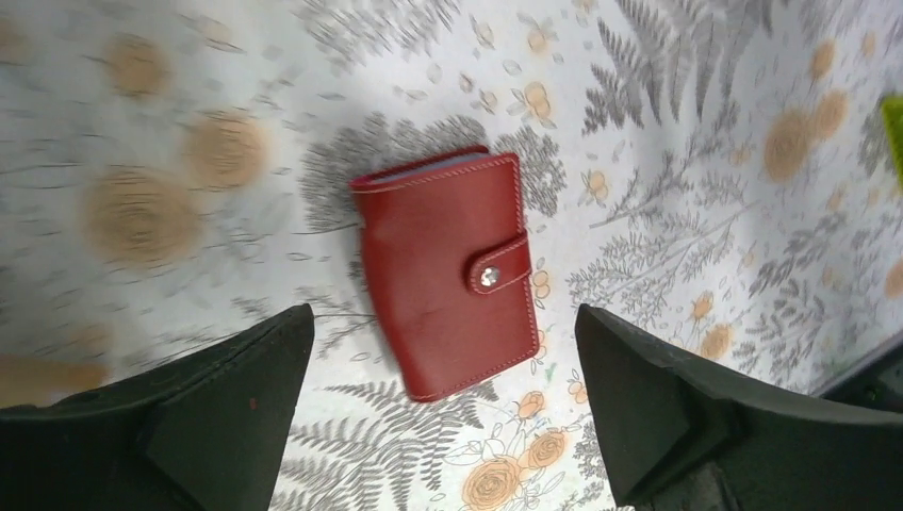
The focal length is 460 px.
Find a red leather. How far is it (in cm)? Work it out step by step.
Location: (443, 231)
Endpoints: (368, 288), (531, 260)
Apparent span = √((531 - 368)² + (288 - 260)²) = 165 px
Actual span ≈ 7.7 cm
Distance = focal length × actual span / apparent span = 460 × 7.7 / 165 = 21.5 cm
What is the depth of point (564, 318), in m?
0.268
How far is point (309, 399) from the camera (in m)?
0.221
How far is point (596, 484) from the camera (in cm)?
32.3
